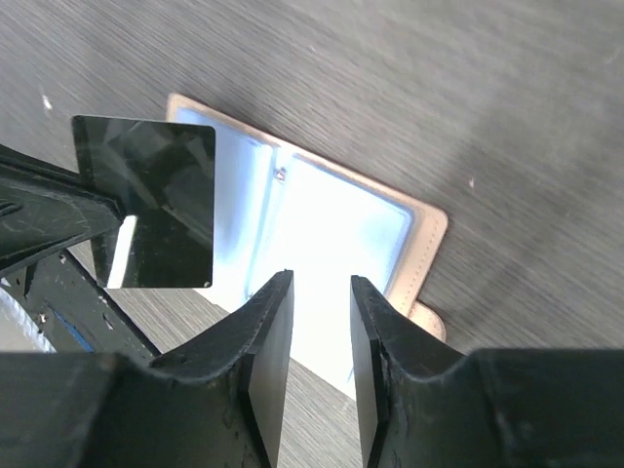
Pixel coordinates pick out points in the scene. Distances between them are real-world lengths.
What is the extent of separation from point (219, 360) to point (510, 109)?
0.412 feet

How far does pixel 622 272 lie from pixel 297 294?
5.17 inches

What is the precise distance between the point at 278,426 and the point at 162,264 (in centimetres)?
10.9

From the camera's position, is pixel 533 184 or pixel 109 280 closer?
pixel 533 184

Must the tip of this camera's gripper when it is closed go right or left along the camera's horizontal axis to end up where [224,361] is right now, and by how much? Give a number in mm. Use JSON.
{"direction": "left", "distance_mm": 17}

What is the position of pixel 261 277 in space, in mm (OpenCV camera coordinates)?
(-26, 22, 217)

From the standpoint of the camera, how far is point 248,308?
0.357ft

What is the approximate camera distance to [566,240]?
0.14m

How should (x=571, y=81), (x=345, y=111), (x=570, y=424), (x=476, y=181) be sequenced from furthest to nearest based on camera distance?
(x=345, y=111) → (x=476, y=181) → (x=571, y=81) → (x=570, y=424)

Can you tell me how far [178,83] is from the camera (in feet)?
0.75

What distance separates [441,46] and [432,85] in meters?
0.01

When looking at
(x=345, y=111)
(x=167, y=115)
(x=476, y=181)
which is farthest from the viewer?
(x=167, y=115)

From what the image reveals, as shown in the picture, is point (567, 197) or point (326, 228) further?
point (326, 228)

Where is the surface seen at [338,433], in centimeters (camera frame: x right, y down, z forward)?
(1.4, 10.5, 22.0)

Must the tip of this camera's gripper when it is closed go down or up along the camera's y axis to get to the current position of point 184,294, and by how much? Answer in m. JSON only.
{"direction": "down", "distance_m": 0.021}

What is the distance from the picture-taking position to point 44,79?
302 millimetres

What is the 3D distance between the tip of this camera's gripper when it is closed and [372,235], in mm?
39

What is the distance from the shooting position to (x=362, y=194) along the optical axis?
17.5cm

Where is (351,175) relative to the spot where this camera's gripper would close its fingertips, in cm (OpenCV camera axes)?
(1.5, -4.2, 2.9)

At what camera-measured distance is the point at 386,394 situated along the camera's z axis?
0.06 m

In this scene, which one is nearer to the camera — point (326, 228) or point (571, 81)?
point (571, 81)

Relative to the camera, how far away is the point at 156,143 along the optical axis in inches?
6.79

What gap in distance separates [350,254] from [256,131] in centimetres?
7.4

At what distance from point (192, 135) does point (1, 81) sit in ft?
0.88

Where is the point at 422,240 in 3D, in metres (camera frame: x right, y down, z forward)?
(0.044, 0.003, 0.166)

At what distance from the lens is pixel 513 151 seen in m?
0.14

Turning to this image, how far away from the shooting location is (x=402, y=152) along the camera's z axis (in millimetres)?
167
